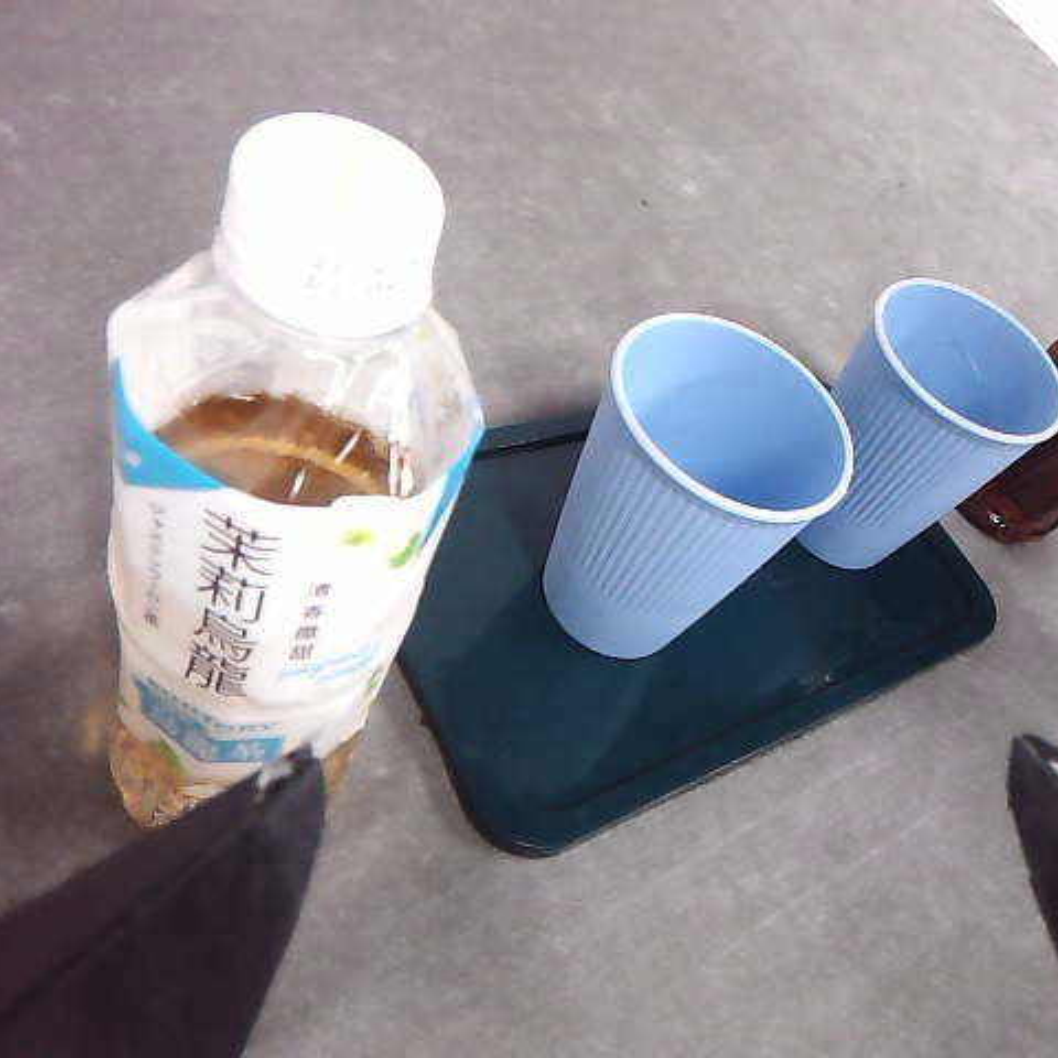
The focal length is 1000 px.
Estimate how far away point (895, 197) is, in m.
0.675
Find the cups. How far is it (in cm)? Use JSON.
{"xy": [686, 486], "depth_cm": 28.3}
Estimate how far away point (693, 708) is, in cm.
37.0
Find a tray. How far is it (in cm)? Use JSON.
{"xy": [609, 750], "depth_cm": 34.6}
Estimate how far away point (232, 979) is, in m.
0.101
